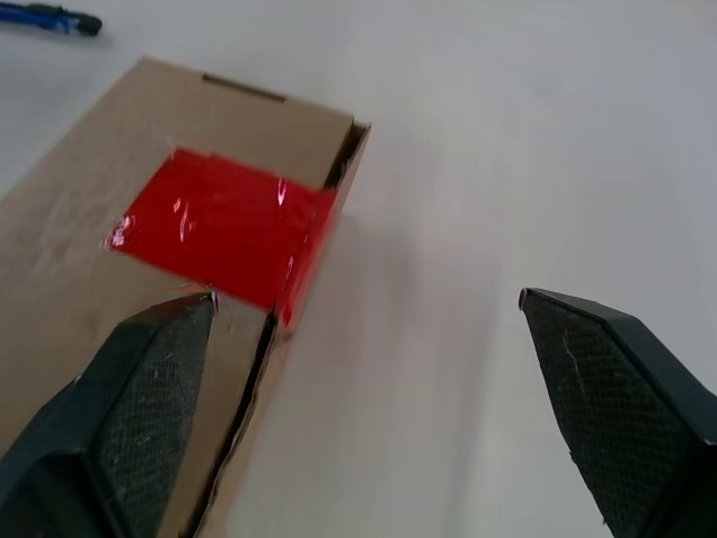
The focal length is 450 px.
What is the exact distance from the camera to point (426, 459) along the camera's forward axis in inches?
6.29

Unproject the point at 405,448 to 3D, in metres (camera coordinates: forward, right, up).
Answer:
(0.161, 0.017, -0.065)

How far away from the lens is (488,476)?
0.513 feet

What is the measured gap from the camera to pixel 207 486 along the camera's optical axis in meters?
0.095

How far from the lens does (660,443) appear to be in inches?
2.39

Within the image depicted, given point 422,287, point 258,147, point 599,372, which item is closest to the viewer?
point 599,372

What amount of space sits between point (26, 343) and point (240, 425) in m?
0.059

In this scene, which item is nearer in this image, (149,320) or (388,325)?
(149,320)

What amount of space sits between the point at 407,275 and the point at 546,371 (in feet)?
0.369

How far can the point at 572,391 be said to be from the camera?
81 millimetres

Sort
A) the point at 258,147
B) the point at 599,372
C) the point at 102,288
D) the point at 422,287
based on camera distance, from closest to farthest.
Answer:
the point at 599,372 → the point at 102,288 → the point at 258,147 → the point at 422,287

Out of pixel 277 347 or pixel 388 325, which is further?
pixel 388 325

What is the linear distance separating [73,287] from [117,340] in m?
0.065

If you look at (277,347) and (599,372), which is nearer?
(599,372)

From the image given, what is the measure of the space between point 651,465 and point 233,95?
167mm

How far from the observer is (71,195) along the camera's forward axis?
135 millimetres

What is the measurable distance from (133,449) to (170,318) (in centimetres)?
2.3

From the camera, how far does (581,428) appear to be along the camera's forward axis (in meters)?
0.078

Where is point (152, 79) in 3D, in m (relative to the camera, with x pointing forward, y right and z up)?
(0.168, -0.078, 0.072)

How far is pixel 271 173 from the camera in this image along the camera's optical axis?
0.148 meters

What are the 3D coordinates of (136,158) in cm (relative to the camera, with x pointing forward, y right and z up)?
(14.6, -7.3, 3.7)

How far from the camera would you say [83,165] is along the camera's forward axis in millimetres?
142

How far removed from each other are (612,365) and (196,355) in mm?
75
